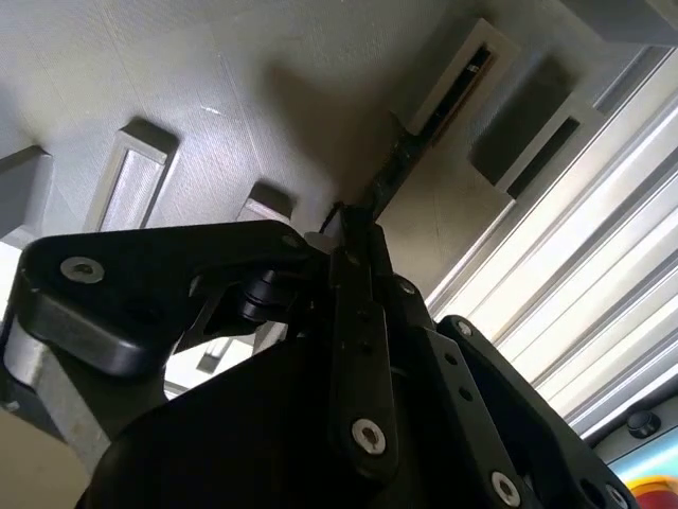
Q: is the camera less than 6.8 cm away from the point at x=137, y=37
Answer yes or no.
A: no
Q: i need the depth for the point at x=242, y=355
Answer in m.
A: about 0.209 m
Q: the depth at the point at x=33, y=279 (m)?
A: about 0.065 m
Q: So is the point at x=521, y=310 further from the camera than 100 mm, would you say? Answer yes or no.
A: yes
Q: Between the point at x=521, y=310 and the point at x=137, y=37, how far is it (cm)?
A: about 19.3 cm
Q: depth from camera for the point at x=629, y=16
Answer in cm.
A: about 11.1 cm
